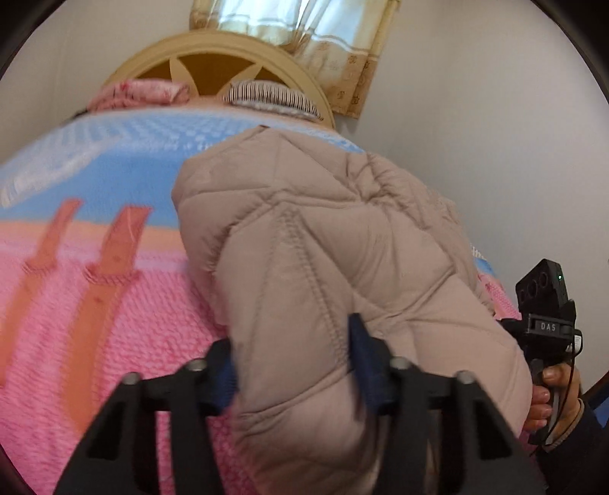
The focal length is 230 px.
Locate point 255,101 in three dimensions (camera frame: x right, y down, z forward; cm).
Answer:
(-24.8, -93.8, 113.6)

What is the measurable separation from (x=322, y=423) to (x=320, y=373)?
0.078ft

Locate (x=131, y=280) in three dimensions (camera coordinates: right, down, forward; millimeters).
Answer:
(-158, 20, 180)

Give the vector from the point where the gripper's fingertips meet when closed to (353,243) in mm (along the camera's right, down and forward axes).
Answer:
(32, -44, 0)

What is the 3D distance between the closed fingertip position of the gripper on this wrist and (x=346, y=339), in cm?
3.7

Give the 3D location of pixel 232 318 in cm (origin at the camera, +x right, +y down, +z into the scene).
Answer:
(-3.0, 2.8, 10.4)

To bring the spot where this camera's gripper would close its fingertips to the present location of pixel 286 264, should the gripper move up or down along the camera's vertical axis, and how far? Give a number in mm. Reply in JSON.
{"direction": "up", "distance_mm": 32}

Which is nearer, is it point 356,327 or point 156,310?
point 356,327

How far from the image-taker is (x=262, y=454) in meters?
0.076

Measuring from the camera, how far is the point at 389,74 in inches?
53.48

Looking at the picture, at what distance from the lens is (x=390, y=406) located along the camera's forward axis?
0.199ft

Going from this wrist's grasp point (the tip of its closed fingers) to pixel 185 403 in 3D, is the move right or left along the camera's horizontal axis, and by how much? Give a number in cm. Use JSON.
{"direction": "left", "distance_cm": 3.4}

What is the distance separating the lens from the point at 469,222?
45.37 inches

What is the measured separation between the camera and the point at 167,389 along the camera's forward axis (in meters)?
0.065

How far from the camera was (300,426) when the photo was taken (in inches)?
3.13

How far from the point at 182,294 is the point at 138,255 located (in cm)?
7.4

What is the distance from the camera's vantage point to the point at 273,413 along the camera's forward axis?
0.082 m

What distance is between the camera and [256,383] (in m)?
0.088

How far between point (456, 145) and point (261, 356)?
1.741 metres

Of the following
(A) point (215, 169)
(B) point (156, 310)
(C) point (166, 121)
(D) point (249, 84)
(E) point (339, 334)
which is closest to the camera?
(E) point (339, 334)

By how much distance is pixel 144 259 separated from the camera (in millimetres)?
205

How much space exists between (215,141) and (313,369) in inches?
24.20

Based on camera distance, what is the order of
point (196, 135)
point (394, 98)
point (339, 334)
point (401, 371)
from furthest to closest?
point (394, 98) > point (196, 135) > point (339, 334) > point (401, 371)

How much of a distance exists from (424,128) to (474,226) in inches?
34.77

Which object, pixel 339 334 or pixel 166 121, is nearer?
pixel 339 334

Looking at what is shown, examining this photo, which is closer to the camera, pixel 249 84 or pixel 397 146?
pixel 249 84

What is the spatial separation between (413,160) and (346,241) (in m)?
1.890
